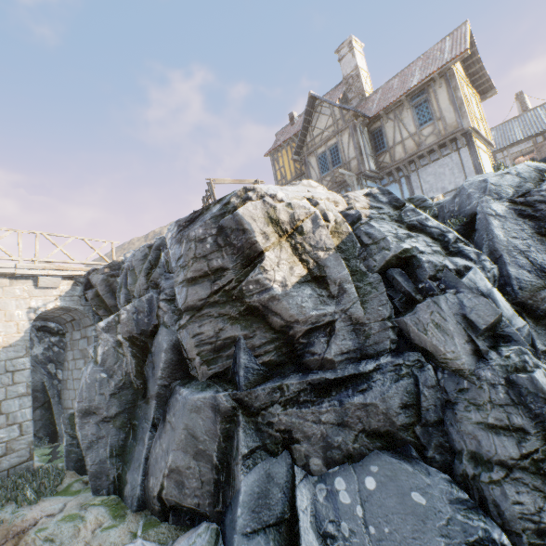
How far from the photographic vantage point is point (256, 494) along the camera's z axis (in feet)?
17.7

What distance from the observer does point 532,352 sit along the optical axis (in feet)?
17.6

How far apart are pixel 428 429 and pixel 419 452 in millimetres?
436

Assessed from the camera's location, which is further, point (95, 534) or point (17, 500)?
point (17, 500)

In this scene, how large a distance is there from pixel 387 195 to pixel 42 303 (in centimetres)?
1148

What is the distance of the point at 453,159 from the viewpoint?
14237mm

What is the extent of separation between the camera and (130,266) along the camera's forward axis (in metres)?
9.59

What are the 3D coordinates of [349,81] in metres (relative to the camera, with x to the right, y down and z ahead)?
(5.20, -13.03, 20.13)

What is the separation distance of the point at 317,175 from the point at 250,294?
13.8 meters

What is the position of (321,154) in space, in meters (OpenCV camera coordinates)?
(2.97, -7.22, 18.08)

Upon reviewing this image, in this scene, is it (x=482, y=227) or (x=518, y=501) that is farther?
(x=482, y=227)

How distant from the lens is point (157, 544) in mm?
5613

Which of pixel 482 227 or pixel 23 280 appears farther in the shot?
pixel 23 280

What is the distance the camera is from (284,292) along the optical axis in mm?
6325

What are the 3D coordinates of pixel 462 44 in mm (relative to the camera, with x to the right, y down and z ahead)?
(8716, -10509, 13580)

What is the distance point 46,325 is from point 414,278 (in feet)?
46.1

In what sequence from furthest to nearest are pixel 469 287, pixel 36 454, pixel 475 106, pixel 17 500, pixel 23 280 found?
1. pixel 475 106
2. pixel 36 454
3. pixel 23 280
4. pixel 17 500
5. pixel 469 287

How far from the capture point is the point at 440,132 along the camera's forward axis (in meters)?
14.1

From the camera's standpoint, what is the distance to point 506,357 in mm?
5153

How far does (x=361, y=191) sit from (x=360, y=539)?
7.87m

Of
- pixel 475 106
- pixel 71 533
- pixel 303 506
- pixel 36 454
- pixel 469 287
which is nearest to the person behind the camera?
pixel 303 506

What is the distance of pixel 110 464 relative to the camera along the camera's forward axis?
24.6 feet

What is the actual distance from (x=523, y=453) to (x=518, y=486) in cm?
46
